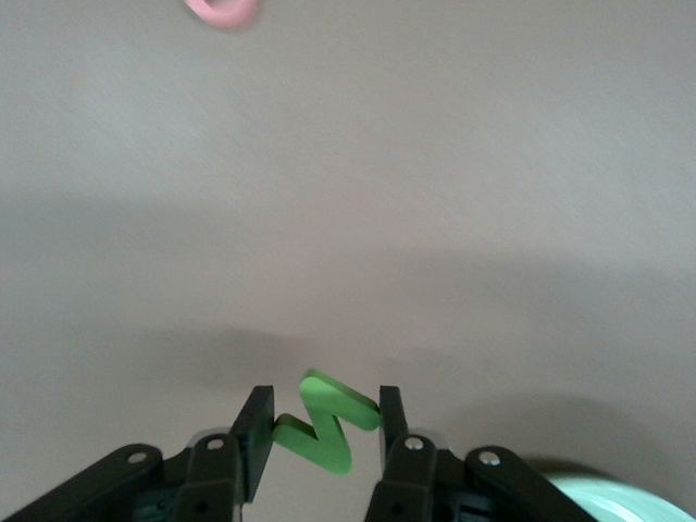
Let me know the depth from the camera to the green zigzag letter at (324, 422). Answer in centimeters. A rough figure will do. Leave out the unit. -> 14
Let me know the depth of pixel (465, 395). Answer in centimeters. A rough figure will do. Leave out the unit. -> 24
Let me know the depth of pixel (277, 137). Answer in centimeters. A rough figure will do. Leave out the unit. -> 22
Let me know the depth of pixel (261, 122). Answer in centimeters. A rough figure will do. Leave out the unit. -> 22
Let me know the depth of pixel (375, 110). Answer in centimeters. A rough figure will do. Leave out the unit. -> 22
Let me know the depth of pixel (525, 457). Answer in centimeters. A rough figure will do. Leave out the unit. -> 25
